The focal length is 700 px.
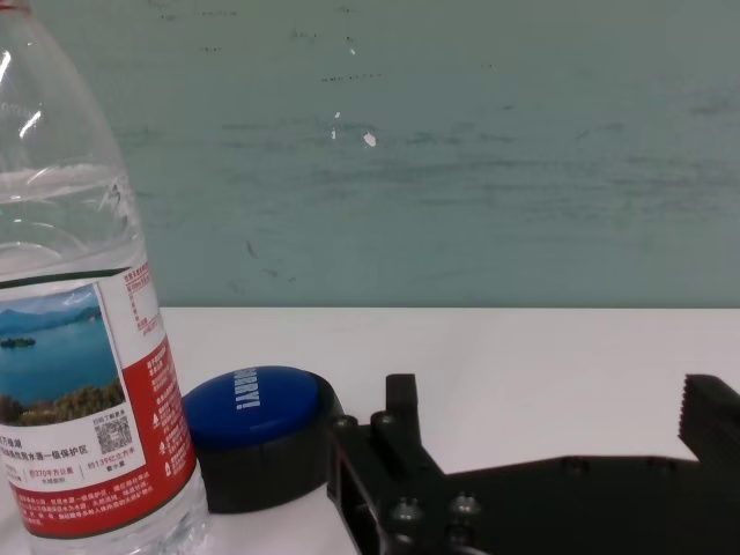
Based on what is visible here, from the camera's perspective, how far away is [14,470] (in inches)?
9.02

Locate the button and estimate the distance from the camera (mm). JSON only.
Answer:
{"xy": [256, 414], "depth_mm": 304}

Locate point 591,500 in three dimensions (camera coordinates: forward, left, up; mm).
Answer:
(108, -32, -33)

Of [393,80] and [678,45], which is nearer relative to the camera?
[678,45]

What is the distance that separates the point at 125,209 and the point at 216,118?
0.976 feet

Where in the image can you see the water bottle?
[82, 347]

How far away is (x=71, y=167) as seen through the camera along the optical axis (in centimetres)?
21.7

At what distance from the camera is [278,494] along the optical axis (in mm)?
300

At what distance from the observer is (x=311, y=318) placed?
51.5 cm

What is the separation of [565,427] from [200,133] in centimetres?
33.7

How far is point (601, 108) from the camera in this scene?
43.7 cm

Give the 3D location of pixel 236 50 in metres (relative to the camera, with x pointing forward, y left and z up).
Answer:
(0.488, 0.100, 0.164)

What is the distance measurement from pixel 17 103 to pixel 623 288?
1.250 ft

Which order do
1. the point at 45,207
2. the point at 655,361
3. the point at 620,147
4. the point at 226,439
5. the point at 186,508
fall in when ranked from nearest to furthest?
the point at 45,207
the point at 186,508
the point at 226,439
the point at 655,361
the point at 620,147

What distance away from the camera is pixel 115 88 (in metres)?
0.524

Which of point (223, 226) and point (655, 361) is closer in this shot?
point (655, 361)

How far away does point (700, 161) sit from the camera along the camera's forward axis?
432 mm

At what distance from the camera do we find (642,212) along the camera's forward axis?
451mm

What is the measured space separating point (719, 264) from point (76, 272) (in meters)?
0.388
